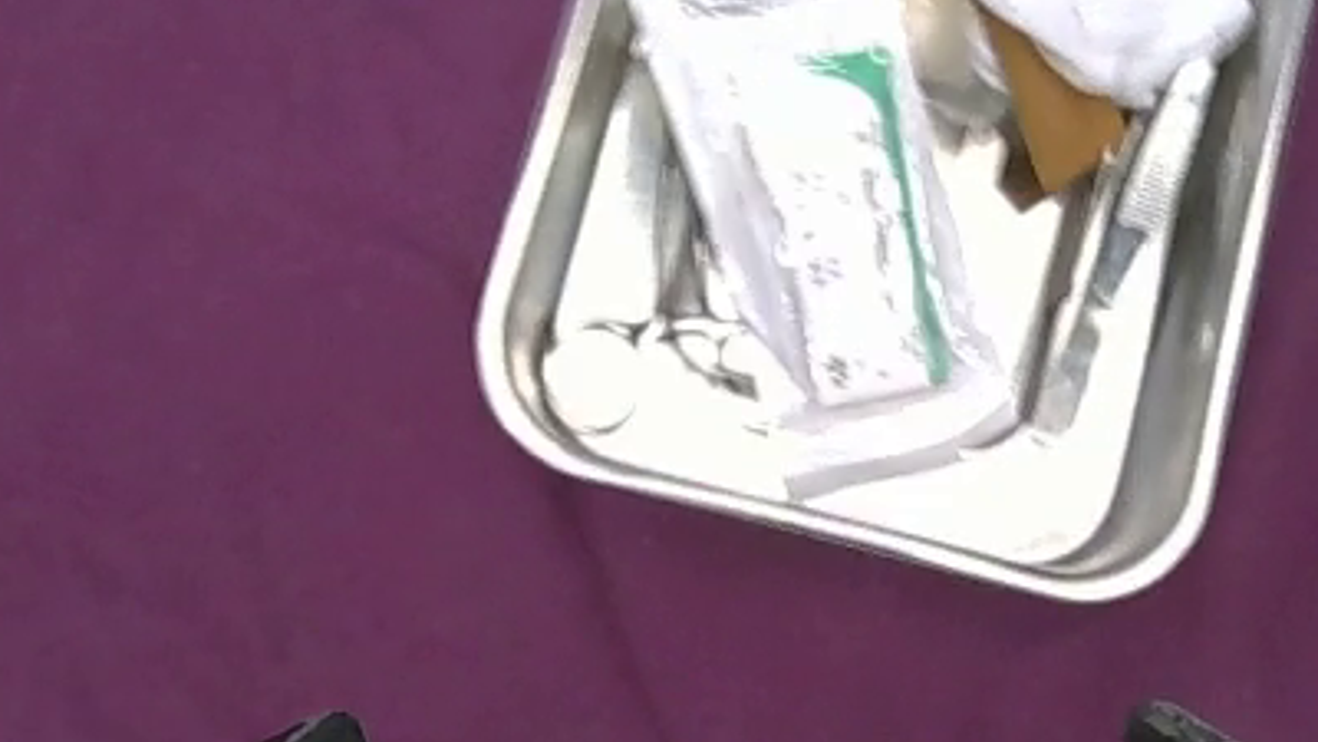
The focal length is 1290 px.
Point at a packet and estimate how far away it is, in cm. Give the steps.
Location: (775, 54)
Edges: (712, 240), (937, 175)
Apparent span = √((937 − 712)² + (240 − 175)²) = 234 px
Actual span ≈ 5.5 cm
Distance from the camera = focal length × actual span ÷ apparent span = 1290 × 5.5 ÷ 234 = 30.3 cm
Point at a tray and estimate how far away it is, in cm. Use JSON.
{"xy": [1075, 516], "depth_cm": 31.9}
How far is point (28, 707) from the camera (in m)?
0.296
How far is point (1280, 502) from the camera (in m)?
0.322
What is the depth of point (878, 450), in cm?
31.3
